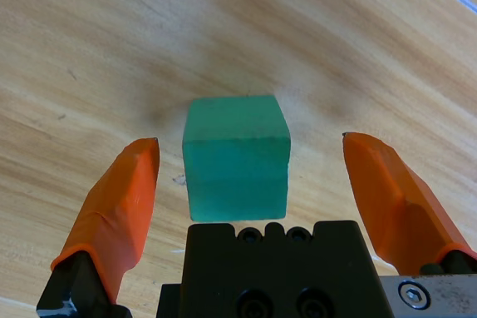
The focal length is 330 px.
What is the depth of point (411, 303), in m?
0.066
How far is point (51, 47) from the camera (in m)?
0.142
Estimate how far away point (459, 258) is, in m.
0.080
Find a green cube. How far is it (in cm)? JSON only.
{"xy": [237, 167], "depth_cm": 12.6}
